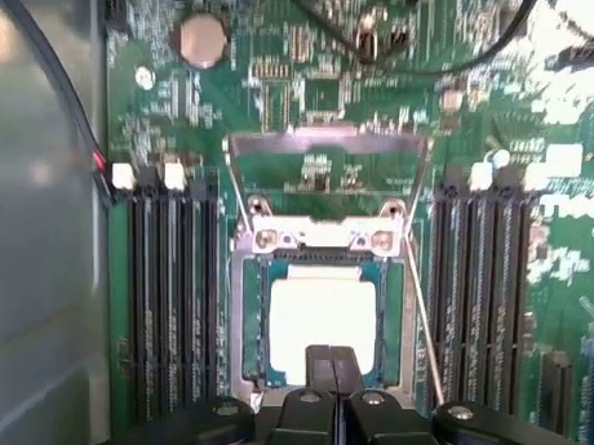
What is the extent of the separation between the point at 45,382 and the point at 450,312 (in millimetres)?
155

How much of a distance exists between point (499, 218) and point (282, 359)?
10.4 centimetres

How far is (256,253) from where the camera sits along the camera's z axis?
0.211 metres

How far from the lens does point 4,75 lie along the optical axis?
0.147 meters

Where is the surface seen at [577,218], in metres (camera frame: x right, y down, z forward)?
(0.113, -0.002, 0.205)

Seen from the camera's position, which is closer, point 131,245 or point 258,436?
point 258,436

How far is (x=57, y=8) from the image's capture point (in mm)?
175

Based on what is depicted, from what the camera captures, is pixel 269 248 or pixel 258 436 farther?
pixel 269 248

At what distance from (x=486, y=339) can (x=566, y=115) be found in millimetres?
96

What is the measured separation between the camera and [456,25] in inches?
7.90

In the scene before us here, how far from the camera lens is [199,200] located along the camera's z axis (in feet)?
0.689

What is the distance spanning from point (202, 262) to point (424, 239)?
0.092m

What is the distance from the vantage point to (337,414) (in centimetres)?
11.4

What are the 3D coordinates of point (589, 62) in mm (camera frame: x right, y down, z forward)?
(111, -61, 192)

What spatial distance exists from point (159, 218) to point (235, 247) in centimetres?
3.4

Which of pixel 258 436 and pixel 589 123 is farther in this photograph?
pixel 589 123

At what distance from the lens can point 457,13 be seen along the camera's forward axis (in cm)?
20.0

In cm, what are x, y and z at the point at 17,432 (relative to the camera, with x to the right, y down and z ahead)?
(-9.0, 6.8, 16.0)

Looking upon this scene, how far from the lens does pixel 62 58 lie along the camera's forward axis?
0.594 ft

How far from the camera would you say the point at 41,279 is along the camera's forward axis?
17.1 centimetres

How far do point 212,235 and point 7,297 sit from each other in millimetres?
82
